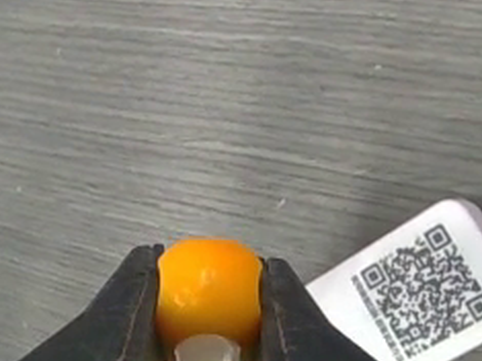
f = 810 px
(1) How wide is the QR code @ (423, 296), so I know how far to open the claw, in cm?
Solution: about 2.8 centimeters
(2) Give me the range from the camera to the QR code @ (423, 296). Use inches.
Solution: about 7.9 inches
